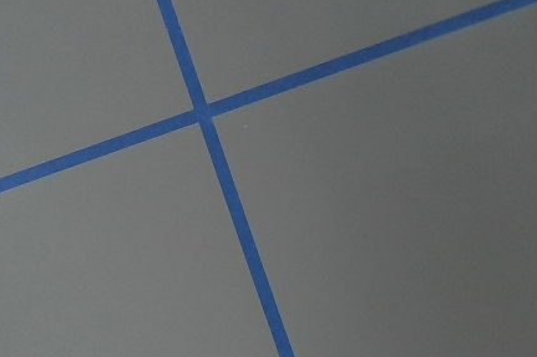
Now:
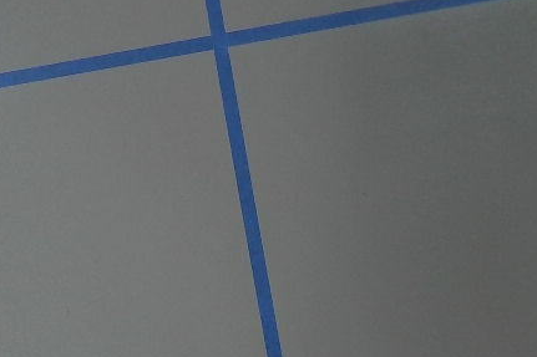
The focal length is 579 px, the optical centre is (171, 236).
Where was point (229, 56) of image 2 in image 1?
[215, 126]
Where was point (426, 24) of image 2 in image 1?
[398, 63]
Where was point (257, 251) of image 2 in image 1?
[270, 306]
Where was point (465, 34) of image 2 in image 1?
[438, 66]
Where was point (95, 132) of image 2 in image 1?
[100, 217]
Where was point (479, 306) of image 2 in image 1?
[495, 327]
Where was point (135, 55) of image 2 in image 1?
[126, 139]
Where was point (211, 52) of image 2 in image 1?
[196, 125]
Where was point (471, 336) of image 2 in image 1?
out of view
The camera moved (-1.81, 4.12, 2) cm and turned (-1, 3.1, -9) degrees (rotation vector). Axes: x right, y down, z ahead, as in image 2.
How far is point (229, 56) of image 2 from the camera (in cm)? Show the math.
In image 1: (215, 126)
Lens distortion: small
With the camera's turn undone = (215, 126) rotated by (1, -3.1, 9) degrees = (201, 122)
Parallax in y = 122 - 56 = 66 px
Pixels from centre = 122 - 236 = -114 px
Depth = (focal length * move down - pixels from centre * move ahead) / parallax = (579 * 4.12 - (-114) * 2) / 66 = (2385.48 - (-228)) / 66 = 2613.48 / 66 = 39.6 cm
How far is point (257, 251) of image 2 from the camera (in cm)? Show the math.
In image 1: (270, 306)
Lens distortion: small
With the camera's turn undone = (270, 306) rotated by (1, -3.1, 9) degrees = (227, 307)
Parallax in y = 307 - 251 = 56 px
Pixels from centre = 307 - 236 = 71 px
Depth = (focal length * move down - pixels from centre * move ahead) / parallax = (579 * 4.12 - 71 * 2) / 56 = (2385.48 - 142) / 56 = 2243.48 / 56 = 40.1 cm
